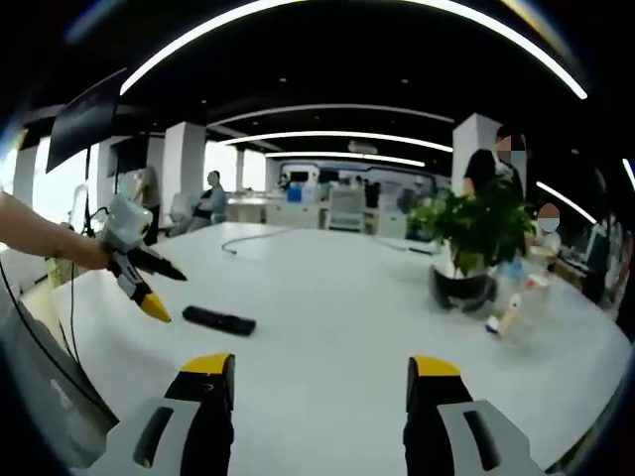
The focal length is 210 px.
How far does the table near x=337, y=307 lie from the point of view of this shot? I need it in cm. About 42.6 cm
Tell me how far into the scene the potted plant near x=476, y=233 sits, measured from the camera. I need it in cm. About 38.5 cm
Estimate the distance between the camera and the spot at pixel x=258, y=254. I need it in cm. About 72.0 cm
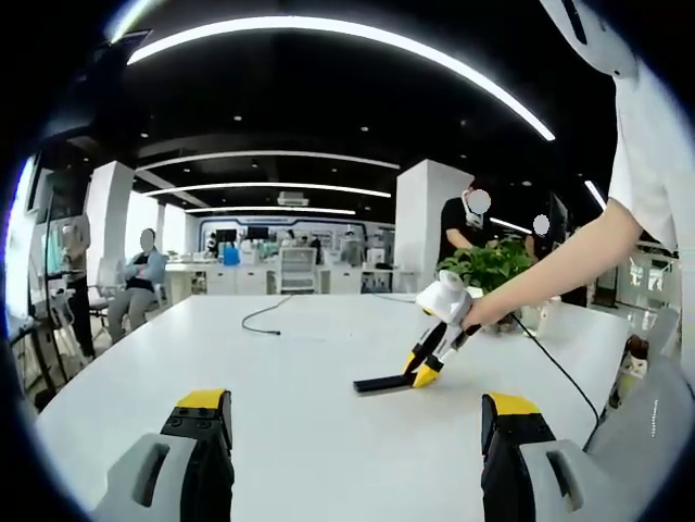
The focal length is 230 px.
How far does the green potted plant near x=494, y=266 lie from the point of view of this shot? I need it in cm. About 67.8 cm
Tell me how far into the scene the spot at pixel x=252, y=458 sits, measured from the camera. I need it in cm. About 18.7 cm
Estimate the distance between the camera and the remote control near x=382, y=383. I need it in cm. About 37.3 cm
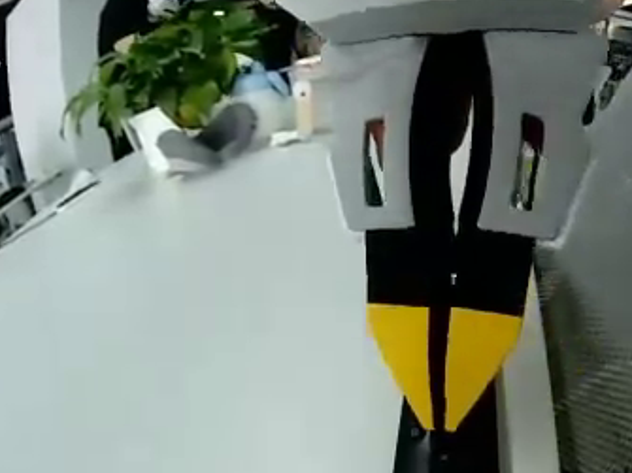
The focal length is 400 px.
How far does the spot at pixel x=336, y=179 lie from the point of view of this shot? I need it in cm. About 12.1 cm
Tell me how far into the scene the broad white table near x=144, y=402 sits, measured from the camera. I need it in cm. About 19.7 cm
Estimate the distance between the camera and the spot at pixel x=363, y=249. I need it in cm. About 28.9 cm
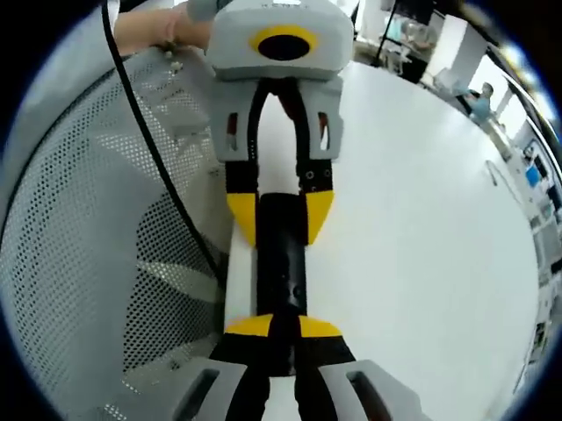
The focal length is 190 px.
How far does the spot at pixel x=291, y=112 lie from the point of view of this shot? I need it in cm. About 11.3 cm
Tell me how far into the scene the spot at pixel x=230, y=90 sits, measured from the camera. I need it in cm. About 9.0 cm
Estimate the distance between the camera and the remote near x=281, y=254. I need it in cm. About 13.8 cm
